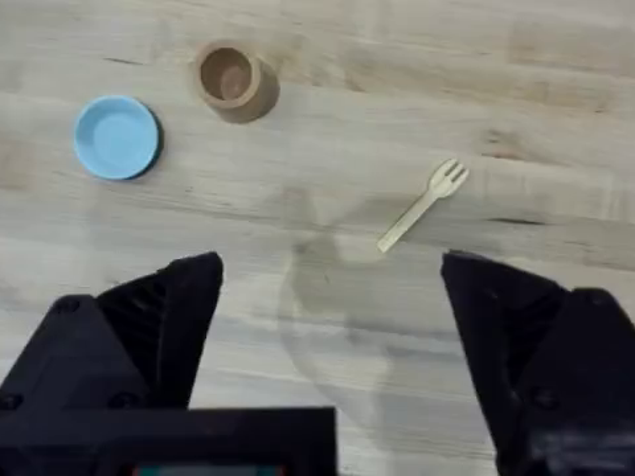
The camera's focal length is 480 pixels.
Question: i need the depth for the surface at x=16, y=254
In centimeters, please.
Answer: Approx. 46.8 centimeters.

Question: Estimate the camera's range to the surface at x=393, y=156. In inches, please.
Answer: Approx. 18.1 inches.

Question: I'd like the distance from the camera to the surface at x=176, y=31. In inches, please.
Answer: Approx. 18.1 inches.

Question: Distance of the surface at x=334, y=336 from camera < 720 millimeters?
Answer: Yes.

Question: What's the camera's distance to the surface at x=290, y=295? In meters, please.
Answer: Approx. 0.465 meters.

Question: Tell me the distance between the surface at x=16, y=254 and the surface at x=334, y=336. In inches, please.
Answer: Approx. 12.3 inches.

